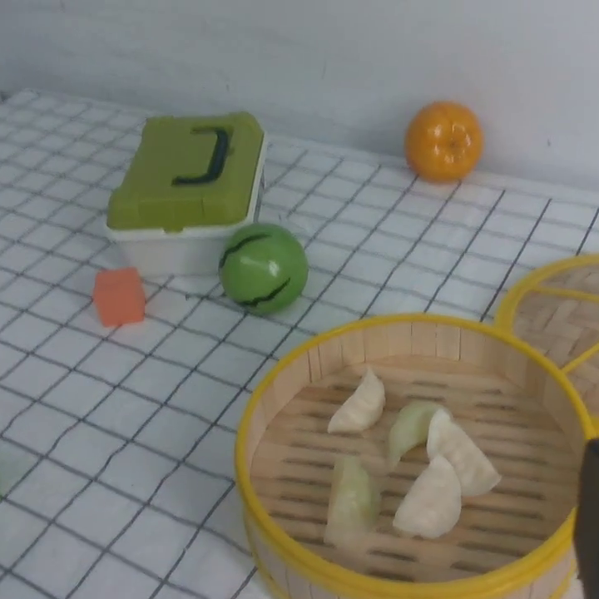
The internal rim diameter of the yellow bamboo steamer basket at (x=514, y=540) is 8.4 inches.
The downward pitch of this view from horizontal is 39°.
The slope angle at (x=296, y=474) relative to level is 3°.
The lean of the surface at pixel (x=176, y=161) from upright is 89°.
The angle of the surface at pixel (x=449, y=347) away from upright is 5°.
